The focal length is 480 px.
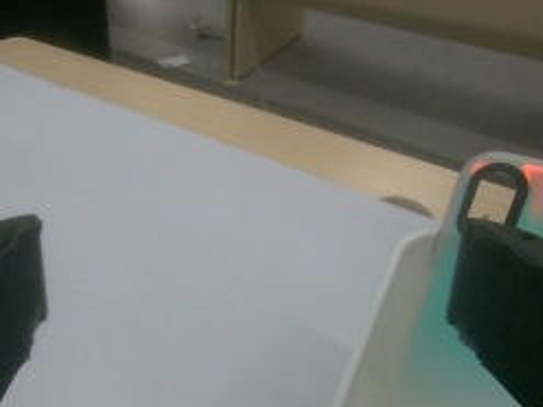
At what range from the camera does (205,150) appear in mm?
405

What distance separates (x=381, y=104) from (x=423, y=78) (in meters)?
0.313

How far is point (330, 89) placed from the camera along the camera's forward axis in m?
1.871

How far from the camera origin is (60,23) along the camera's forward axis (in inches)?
52.98

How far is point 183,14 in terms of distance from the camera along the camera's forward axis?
2.335 meters

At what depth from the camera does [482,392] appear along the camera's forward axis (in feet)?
0.674

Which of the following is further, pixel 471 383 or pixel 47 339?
pixel 47 339

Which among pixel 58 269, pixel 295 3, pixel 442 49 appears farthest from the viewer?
pixel 442 49

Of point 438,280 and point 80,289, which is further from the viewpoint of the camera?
point 80,289

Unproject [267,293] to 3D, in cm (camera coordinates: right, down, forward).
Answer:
(-0.4, 5.5, 29.7)

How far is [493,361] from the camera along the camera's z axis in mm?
91

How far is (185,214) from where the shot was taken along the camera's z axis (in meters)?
0.344

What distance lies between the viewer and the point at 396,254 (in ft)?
0.653

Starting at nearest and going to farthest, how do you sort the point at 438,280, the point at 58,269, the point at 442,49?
the point at 438,280 < the point at 58,269 < the point at 442,49

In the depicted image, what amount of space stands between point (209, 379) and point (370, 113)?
160.7 centimetres

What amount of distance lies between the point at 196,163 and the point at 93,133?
105 mm

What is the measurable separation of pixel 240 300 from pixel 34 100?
1.011ft

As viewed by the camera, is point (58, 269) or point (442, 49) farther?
point (442, 49)

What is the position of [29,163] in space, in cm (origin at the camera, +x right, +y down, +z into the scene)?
(-20.0, -3.3, 37.1)

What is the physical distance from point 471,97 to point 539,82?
1.183ft

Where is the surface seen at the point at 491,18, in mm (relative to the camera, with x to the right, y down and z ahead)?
(596, -509, 1411)

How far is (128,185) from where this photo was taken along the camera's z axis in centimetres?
36.3

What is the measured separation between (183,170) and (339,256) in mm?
142
